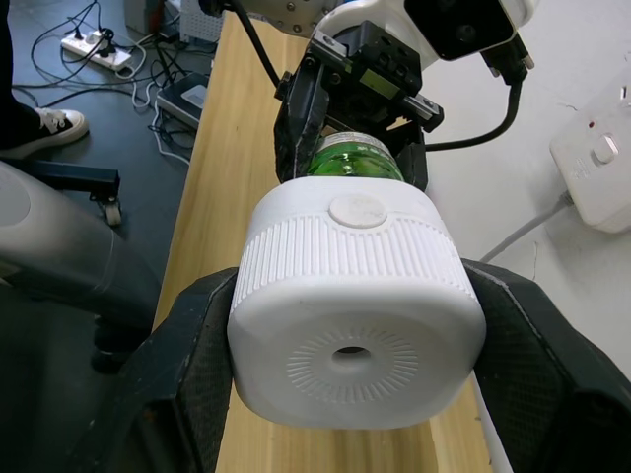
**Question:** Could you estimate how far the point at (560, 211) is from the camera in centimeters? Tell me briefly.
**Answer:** Approximately 30.9 centimetres.

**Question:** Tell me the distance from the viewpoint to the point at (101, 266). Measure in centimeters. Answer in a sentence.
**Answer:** The point at (101, 266) sits about 41.4 centimetres away.

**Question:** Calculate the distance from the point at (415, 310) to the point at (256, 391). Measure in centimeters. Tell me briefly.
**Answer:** Around 4.2 centimetres.

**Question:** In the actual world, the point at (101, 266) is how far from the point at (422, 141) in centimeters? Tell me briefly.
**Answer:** Close to 37.1 centimetres.

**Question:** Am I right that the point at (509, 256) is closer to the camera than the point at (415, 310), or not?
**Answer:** No

